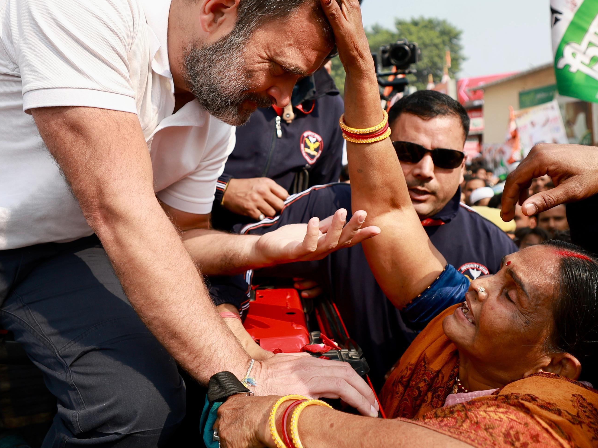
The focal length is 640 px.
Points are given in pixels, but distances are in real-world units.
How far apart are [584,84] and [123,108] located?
4.54 meters

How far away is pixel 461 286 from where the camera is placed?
217cm

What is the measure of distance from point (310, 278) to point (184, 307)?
1405 mm

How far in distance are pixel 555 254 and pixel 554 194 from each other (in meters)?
0.23

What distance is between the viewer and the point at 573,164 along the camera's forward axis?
6.19 feet

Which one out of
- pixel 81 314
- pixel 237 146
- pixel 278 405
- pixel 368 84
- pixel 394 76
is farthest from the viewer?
pixel 394 76

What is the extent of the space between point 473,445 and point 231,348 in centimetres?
59

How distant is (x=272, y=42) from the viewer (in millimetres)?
1651

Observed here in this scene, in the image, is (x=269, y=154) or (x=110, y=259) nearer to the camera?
(x=110, y=259)

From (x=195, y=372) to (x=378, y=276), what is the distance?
948 mm

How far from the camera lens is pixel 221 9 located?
164 cm

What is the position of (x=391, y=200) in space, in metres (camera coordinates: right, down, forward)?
(0.31, -0.08, 2.21)

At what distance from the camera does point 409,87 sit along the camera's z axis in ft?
17.9

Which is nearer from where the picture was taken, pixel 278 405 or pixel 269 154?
pixel 278 405

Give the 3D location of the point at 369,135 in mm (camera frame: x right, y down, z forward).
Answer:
(225, -286, 2084)

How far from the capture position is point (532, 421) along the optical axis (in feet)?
4.10

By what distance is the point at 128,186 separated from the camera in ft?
4.64

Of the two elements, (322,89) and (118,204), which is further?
(322,89)

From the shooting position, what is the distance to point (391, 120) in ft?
10.1

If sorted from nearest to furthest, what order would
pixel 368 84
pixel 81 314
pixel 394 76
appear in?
pixel 81 314
pixel 368 84
pixel 394 76

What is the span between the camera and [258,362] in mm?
1580

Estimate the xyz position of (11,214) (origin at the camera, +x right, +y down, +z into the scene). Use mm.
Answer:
(-690, -23, 1516)

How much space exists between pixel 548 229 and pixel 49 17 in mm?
4207
